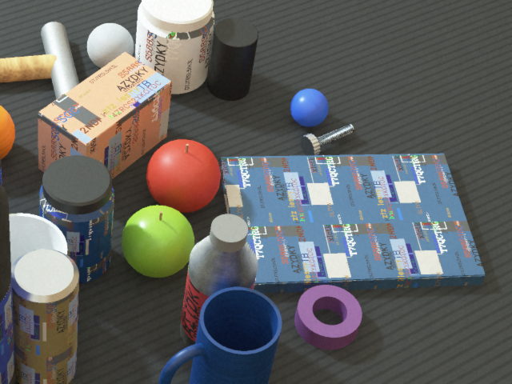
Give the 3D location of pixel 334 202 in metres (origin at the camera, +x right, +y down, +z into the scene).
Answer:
(0.077, 0.010, 1.163)

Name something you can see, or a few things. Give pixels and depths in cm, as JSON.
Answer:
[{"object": "can", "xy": [45, 317], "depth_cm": 91.1}, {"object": "ball", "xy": [109, 43], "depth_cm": 123.4}]

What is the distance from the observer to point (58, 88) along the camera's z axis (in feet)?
3.98

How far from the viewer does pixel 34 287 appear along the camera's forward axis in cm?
90.1

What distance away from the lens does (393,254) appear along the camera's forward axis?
3.698 ft

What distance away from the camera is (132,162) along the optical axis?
3.878 ft

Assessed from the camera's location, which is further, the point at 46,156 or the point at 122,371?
the point at 46,156

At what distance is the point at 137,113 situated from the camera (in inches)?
44.62

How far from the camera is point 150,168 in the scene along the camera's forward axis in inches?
44.12

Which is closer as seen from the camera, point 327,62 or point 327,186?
point 327,186

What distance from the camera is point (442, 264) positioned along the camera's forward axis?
1.13m

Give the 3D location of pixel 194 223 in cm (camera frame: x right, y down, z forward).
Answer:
(-6.0, 3.0, 114.1)

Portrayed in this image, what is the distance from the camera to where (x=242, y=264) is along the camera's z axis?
0.97 m

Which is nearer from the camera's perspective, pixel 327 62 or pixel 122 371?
pixel 122 371

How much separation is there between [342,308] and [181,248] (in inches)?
6.19

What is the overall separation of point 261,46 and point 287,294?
1.136ft

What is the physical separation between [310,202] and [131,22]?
324 mm

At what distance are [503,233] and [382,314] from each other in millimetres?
174
